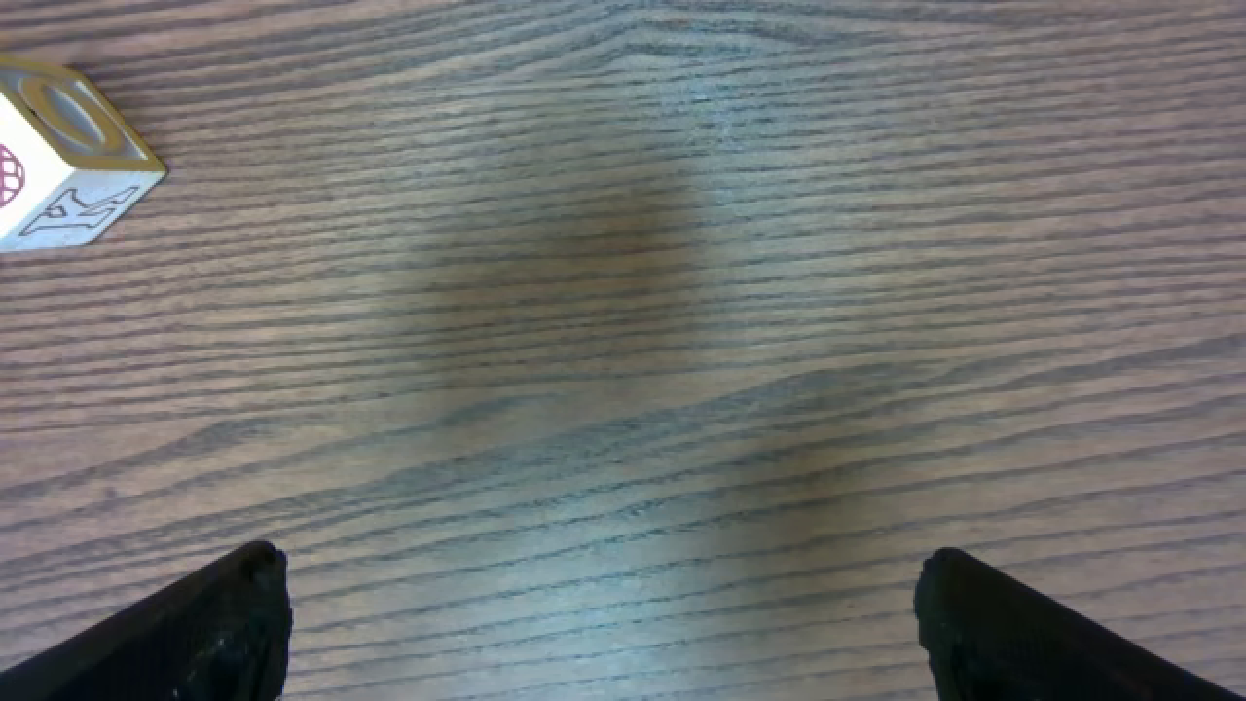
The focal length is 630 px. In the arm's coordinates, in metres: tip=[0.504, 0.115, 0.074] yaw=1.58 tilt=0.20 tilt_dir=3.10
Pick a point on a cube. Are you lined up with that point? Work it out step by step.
Cube: pixel (80, 166)
Spot straight below the gripper: (615, 414)
Gap right in the picture ≈ -0.112 m
Gap up in the picture ≈ 0.061 m
Picture right, in the arm's axes = (cos(yaw), sin(yaw)) = (cos(1.58), sin(1.58)) = (-0.009, 1.000)
Picture up, in the arm's axes = (-sin(yaw), cos(yaw)) = (-1.000, -0.009)
Move = gap right · picture right + gap up · picture up = -0.112 · (-0.009, 1.000) + 0.061 · (-1.000, -0.009) = (-0.060, -0.113) m
Target = tip + move = (0.504, 0.115) + (-0.060, -0.113) = (0.444, 0.002) m
Length of the move = √((-0.060)² + (-0.113)²) = 0.128 m
Lined up (within 0.02 m)? 0.128 ≥ 0.02, so no
